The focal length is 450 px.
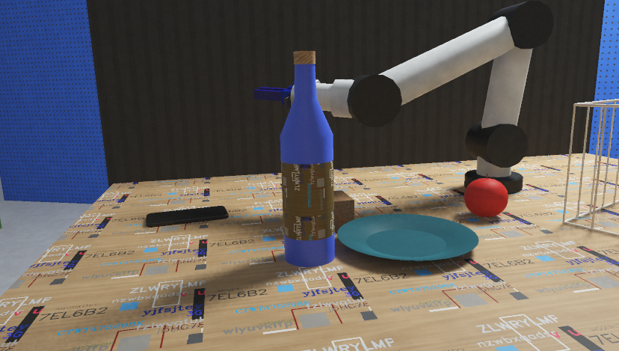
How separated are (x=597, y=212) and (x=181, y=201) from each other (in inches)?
33.87

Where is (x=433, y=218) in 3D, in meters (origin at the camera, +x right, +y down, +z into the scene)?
(0.221, 0.076, 0.802)

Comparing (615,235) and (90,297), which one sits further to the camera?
(615,235)

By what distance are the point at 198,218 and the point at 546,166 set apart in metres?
1.009

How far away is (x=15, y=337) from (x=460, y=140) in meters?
1.247

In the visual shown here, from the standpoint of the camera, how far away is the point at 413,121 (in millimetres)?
1368

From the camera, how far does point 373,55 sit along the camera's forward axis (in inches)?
51.29

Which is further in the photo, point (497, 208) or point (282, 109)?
point (282, 109)

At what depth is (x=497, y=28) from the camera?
94.6 centimetres

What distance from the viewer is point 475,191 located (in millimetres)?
836

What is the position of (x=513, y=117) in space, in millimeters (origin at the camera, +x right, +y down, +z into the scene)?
(454, -130, 1006)

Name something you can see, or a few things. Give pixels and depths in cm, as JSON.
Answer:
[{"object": "bottle", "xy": [307, 173], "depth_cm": 62.1}, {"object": "phone", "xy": [186, 216], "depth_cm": 88.1}, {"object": "plate", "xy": [407, 236], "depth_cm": 75.1}]

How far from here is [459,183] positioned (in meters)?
1.128

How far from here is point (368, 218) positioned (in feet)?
2.668

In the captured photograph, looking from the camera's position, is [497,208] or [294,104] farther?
[497,208]

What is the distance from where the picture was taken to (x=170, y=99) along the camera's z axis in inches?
47.85

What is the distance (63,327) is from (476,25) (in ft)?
4.261

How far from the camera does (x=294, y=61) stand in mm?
620
